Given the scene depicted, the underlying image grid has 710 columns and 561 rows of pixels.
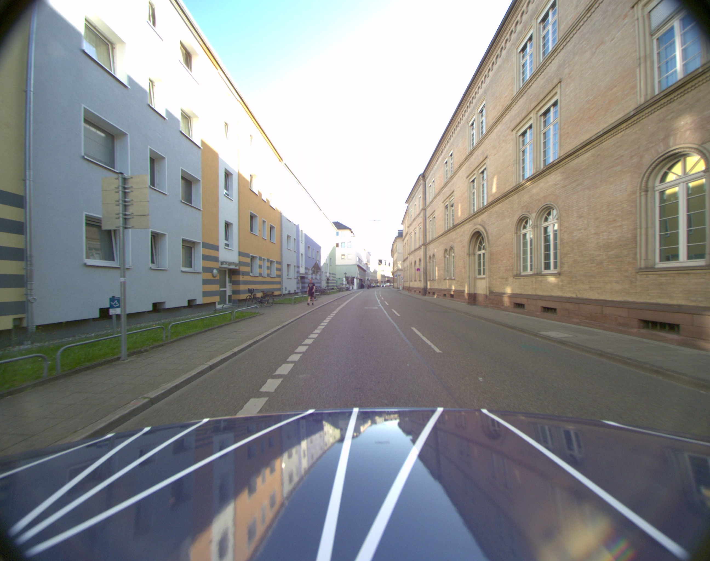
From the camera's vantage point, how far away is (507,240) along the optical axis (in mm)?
12495

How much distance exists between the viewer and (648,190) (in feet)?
20.7

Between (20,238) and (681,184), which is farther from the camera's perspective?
(681,184)

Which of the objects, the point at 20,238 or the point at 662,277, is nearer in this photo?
the point at 20,238

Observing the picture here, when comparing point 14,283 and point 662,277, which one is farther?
point 662,277

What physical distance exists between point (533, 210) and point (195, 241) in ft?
47.3

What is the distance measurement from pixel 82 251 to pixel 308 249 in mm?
23783

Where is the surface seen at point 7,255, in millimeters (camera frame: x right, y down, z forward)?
(-7089, -557, 5071)

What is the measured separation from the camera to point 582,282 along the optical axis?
818 centimetres

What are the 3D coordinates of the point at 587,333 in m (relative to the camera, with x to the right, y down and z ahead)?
(7.17, 1.55, 7.72)

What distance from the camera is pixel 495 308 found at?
13.5 meters

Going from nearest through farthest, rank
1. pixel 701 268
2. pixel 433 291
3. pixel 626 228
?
pixel 701 268
pixel 626 228
pixel 433 291

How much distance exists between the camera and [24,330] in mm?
5205

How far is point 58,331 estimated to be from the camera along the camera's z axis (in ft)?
19.8

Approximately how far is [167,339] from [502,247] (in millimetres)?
14387

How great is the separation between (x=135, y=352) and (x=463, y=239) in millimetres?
18402

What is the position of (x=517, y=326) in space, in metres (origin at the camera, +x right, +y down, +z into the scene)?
(6.01, 1.62, 9.28)

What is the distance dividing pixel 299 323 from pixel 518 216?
1103 cm

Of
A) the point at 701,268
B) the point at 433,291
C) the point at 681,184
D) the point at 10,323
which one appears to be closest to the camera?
the point at 10,323

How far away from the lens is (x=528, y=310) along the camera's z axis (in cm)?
1081

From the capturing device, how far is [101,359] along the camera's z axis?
4906 millimetres

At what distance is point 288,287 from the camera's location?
23245mm

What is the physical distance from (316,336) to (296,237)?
1946 centimetres
